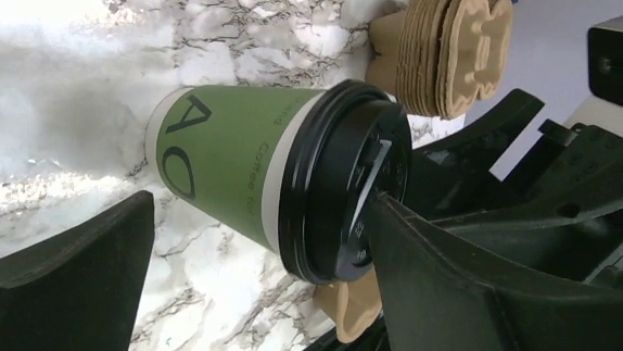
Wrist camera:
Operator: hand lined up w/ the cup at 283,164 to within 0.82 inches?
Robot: Yep.
